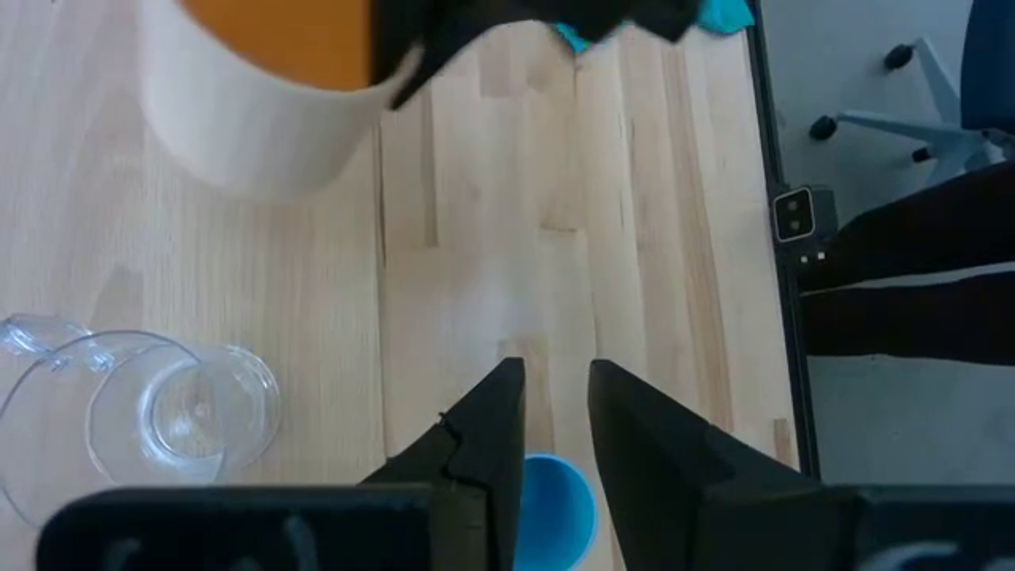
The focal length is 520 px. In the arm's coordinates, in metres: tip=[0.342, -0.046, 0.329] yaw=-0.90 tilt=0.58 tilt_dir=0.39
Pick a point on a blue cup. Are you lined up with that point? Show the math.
Blue cup: pixel (559, 522)
Going straight down, the gripper lands at: (475, 391)
Error right in the image: about 0.067 m
Error up in the image: about -0.088 m
Image right, in the arm's axes = (cos(yaw), sin(yaw)) = (cos(-0.90), sin(-0.90)) = (0.622, -0.783)
Image up, in the arm's axes = (-sin(yaw), cos(yaw)) = (0.783, 0.622)
Move = error right * image right + error up * image up = 0.067 * (0.622, -0.783) + (-0.088) * (0.783, 0.622) = (-0.027, -0.107) m
Target = tip + move = (0.342, -0.046) + (-0.027, -0.107) = (0.315, -0.153) m
Distance to move = sqrt((-0.027)^2 + (-0.107)^2) = 0.110 m
Lined up (within 0.02 m)? 0.110 >= 0.02, so no
